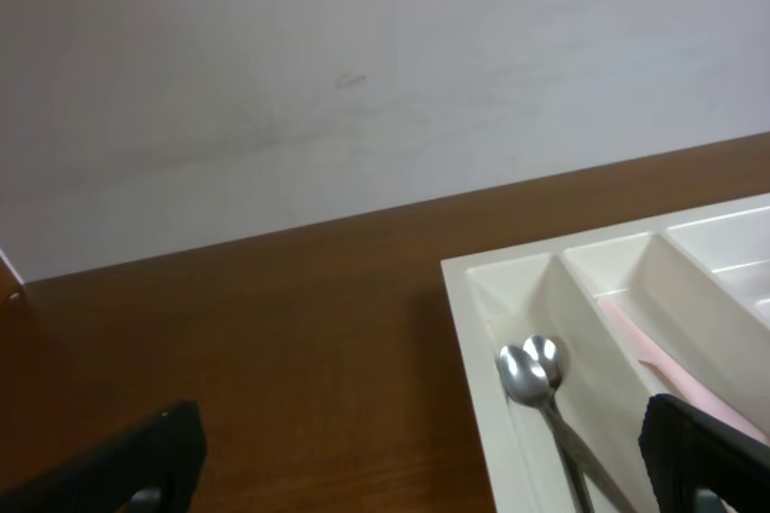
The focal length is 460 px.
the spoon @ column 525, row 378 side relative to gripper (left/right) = Right
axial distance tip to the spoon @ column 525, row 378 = 169 mm
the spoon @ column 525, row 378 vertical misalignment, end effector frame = Down: 134 mm
